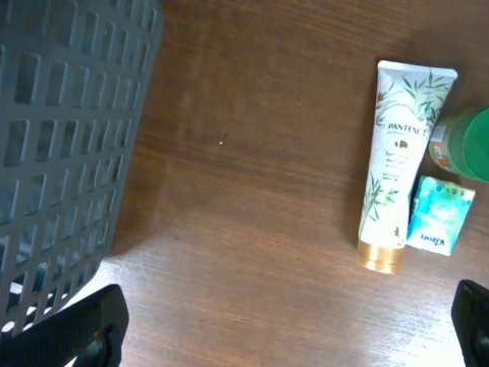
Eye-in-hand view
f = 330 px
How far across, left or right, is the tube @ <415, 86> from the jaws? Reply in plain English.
Compared with the fingertips, the tube @ <415, 86> sits off to the side by 12.1 cm to the right.
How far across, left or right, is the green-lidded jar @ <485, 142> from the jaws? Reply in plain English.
Compared with the fingertips, the green-lidded jar @ <485, 142> sits off to the side by 16.1 cm to the right.
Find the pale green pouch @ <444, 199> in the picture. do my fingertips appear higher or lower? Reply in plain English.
In the picture, the fingertips appear lower than the pale green pouch @ <444, 199>.
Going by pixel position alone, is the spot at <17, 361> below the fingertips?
Yes.
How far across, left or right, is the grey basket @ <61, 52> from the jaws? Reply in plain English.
Compared with the fingertips, the grey basket @ <61, 52> sits off to the side by 13.8 cm to the left.
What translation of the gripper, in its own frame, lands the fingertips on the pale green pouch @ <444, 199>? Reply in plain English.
Measured from the fingertips in the gripper frame, the pale green pouch @ <444, 199> lies 15.5 cm to the right, 8.9 cm down and 22.4 cm forward.
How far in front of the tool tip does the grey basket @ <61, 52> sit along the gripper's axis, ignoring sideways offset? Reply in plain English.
The forward offset of the grey basket @ <61, 52> from the gripper's fingertips along the approach axis is 13.9 cm.
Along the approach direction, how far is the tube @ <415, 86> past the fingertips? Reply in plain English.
Ignoring sideways offset, the tube @ <415, 86> is ahead of the fingertips along the gripper's axis by 26.5 cm.
